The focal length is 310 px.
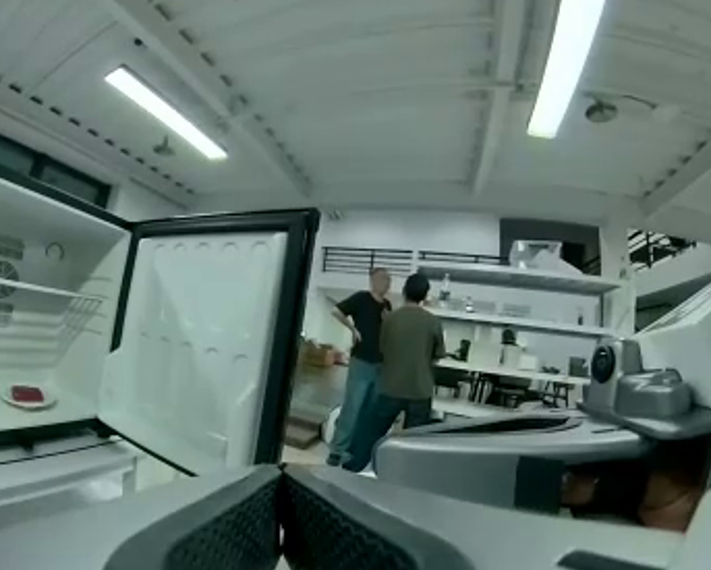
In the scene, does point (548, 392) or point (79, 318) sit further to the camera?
point (548, 392)

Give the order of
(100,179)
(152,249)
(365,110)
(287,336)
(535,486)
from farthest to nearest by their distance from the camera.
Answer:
(100,179) → (365,110) → (152,249) → (287,336) → (535,486)

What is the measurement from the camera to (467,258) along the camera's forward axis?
11.928 ft

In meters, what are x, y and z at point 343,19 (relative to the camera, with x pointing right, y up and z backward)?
(0.001, 1.588, -1.610)

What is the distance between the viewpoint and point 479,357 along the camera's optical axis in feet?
9.836

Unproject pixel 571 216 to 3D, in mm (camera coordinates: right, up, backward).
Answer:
(2411, 761, -3314)

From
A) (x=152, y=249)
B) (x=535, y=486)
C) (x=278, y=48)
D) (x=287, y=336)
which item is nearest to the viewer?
(x=535, y=486)

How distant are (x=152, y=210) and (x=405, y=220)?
3281mm

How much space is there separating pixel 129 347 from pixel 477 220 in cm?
378.4

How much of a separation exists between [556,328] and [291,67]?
337.6cm

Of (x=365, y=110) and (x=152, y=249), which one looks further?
(x=365, y=110)

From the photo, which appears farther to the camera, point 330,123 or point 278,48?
point 330,123

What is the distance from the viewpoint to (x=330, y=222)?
4067mm

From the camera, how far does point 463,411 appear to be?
9.874 feet

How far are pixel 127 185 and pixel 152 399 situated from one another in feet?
12.877

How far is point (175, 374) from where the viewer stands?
0.471 m

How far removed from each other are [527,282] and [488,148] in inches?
60.17

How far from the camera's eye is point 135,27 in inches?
51.08

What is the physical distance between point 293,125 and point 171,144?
1.199 m

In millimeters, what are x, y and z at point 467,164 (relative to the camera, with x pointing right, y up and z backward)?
(1135, 1185, -3088)

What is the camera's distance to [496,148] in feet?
9.001

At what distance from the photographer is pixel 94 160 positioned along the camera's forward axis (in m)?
2.655

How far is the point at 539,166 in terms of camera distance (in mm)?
2893
